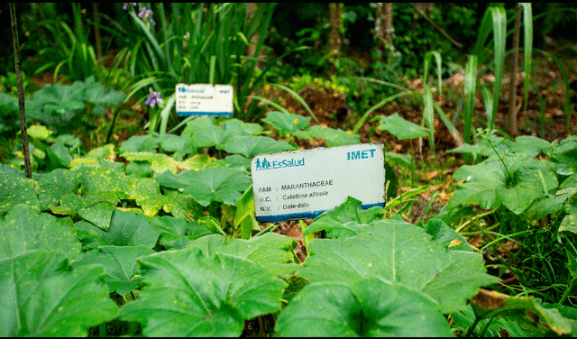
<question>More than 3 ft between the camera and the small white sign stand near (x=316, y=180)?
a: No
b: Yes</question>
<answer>b: Yes</answer>
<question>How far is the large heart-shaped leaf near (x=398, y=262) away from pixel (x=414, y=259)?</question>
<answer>0.1 ft</answer>
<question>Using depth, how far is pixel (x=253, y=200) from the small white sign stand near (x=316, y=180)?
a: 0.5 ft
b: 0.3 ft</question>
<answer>a: 0.5 ft</answer>
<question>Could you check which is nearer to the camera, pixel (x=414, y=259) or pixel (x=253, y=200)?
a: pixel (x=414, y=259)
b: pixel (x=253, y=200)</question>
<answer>a: pixel (x=414, y=259)</answer>
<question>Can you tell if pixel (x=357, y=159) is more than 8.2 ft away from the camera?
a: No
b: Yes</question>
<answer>a: No</answer>
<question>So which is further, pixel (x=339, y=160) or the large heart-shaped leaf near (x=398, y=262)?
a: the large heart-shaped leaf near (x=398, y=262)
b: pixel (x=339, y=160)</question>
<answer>b: pixel (x=339, y=160)</answer>
